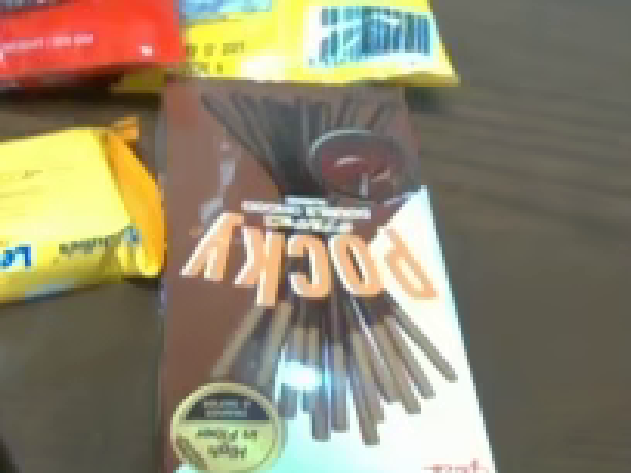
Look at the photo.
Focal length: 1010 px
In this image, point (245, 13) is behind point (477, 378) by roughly 64 mm.
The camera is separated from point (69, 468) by 237 mm.
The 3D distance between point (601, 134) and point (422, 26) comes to 77 mm.
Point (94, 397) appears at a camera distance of 253 mm.
